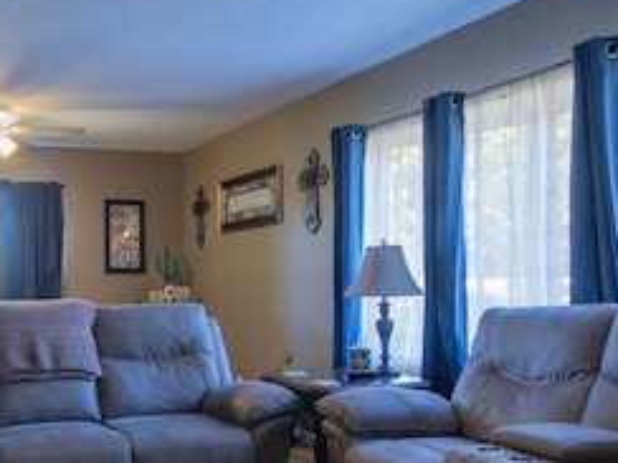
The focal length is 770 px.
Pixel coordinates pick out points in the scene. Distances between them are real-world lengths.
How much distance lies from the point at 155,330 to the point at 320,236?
5.44 ft

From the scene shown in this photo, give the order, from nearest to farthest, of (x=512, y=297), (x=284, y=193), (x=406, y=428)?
(x=406, y=428) < (x=512, y=297) < (x=284, y=193)

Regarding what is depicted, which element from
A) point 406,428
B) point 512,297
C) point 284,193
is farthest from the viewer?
point 284,193

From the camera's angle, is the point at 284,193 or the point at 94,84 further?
the point at 284,193

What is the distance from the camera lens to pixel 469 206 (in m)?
4.18

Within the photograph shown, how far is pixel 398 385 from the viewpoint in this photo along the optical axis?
149 inches

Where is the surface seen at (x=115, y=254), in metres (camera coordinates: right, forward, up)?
(-1.84, 7.07, -0.21)

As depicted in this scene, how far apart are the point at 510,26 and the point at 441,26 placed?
1.26 ft

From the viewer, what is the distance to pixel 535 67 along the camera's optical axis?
3865 mm

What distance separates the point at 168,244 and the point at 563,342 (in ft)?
15.5

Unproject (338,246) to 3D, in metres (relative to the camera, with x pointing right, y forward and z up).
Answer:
(0.15, 5.00, -0.11)

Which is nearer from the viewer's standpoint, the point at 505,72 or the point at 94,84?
the point at 505,72

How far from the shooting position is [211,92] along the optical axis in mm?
5285

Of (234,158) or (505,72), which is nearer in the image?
(505,72)

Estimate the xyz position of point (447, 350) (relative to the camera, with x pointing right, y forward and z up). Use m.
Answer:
(0.67, 4.12, -0.62)

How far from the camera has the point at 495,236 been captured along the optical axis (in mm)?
4043

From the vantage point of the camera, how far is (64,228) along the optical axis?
22.1 ft

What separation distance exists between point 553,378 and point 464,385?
0.44 metres

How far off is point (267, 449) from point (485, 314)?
1.15 meters

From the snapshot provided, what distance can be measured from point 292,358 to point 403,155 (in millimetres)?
1787

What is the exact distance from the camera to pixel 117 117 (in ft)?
19.0

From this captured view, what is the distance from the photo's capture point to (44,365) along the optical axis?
3.56m

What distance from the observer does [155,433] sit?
11.0 ft
